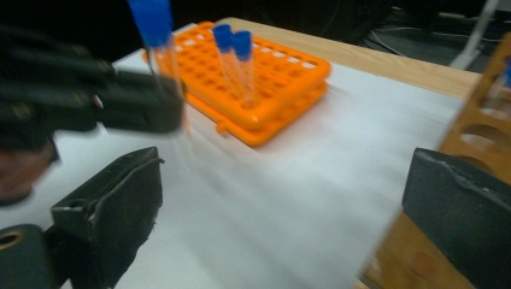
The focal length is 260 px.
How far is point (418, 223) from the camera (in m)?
0.082
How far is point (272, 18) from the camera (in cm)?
151.2
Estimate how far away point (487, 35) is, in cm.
146.5
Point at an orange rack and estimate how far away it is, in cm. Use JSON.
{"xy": [292, 74], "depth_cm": 28.6}
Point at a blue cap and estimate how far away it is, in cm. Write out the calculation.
Pixel: (151, 15)
Edges: (137, 24), (171, 18)
Apparent span = sqrt((171 - 137)^2 + (24 - 18)^2) = 35 px
Physical span: about 1.5 cm
Depth = focal length * physical span / apparent span = 260 * 1.5 / 35 = 11.1 cm
